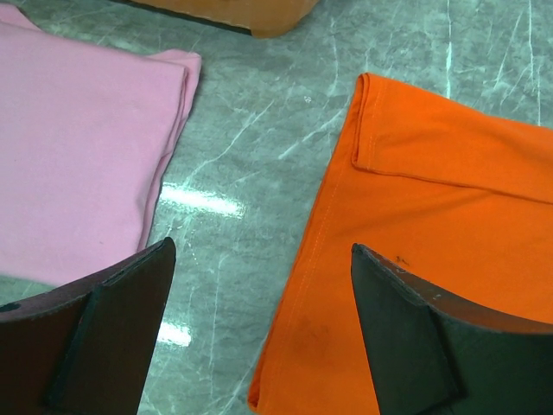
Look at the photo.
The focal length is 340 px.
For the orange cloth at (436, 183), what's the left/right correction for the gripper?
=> 165 millimetres right.
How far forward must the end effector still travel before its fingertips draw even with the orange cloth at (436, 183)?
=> 155 millimetres.
